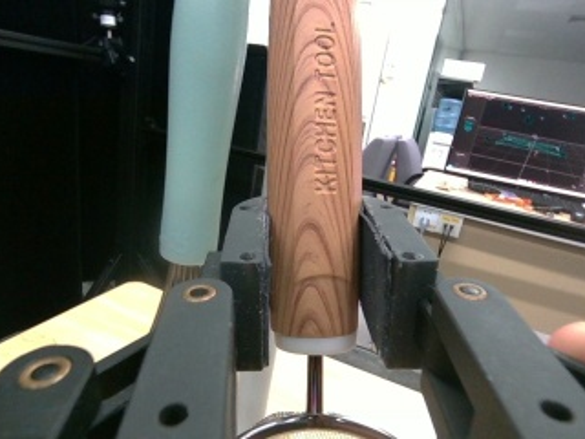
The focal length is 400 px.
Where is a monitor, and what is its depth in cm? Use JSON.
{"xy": [531, 143], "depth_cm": 158.3}
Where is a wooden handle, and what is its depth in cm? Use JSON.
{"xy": [313, 123], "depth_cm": 9.7}
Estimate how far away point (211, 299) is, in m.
0.07
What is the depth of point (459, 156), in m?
1.67
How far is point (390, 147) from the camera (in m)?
3.48
